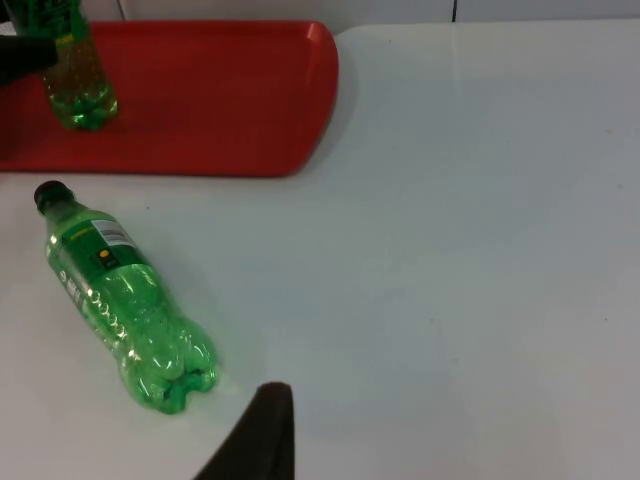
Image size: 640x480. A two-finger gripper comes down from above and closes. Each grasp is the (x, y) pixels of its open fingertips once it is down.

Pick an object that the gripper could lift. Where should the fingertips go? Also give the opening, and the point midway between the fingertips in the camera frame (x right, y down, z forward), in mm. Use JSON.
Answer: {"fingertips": [[57, 306], [154, 251]], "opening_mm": 81, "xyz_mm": [-162, 15, 469]}

